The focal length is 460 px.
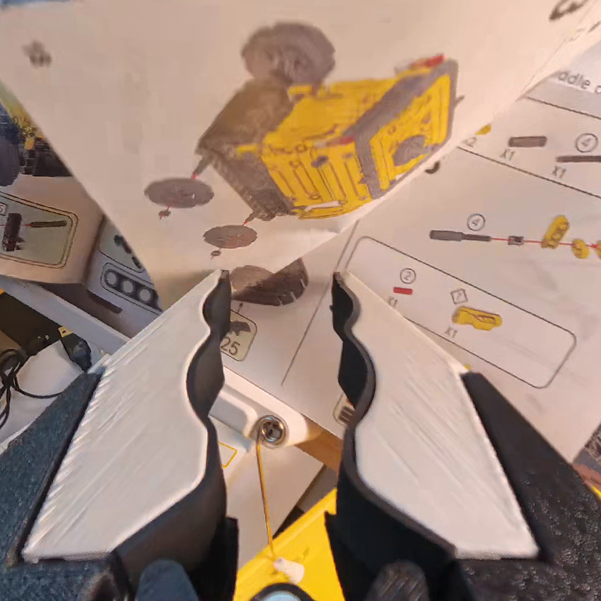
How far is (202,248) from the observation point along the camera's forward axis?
129 millimetres

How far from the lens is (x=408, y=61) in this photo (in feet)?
0.269

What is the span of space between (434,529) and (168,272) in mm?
101

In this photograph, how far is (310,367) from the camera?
0.165m

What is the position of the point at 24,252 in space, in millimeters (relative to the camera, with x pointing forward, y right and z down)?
(169, -104, -18)

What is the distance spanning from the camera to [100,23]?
0.215ft

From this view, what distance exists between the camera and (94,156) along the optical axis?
0.283 ft

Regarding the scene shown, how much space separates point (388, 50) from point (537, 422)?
0.368ft

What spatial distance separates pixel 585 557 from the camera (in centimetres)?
6.1

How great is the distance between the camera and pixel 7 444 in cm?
28.0

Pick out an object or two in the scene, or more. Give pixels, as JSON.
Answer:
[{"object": "cable", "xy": [3, 385]}]

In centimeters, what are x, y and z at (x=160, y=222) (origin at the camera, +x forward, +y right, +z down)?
(11.5, -3.6, -1.9)

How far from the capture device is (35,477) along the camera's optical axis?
0.069 metres
